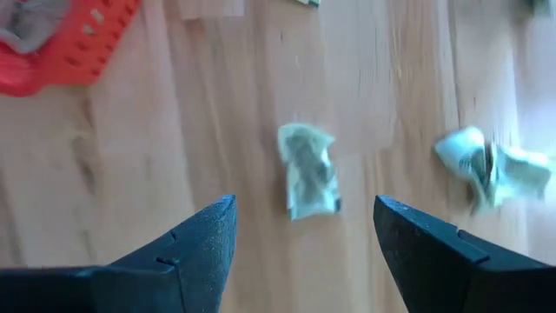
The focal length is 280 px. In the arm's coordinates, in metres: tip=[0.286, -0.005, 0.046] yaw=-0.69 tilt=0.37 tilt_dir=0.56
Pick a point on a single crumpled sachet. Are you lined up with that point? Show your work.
Single crumpled sachet: at (308, 182)
Going straight down, the gripper lands at: (287, 188)
Gap right in the picture ≈ 0.012 m
Gap up in the picture ≈ 0.004 m
Picture right, in the arm's axes = (cos(yaw), sin(yaw)) = (cos(-0.69), sin(-0.69)) = (0.771, -0.637)
Picture up, in the arm's axes = (-sin(yaw), cos(yaw)) = (0.637, 0.771)
Move = gap right · picture right + gap up · picture up = 0.012 · (0.771, -0.637) + 0.004 · (0.637, 0.771) = (0.012, -0.005) m
Target = tip + move = (0.286, -0.005) + (0.012, -0.005) = (0.298, -0.010) m
Distance to move = √(0.012² + (-0.005)²) = 0.013 m
Lined up (within 0.02 m)? 0.013 < 0.02, so yes
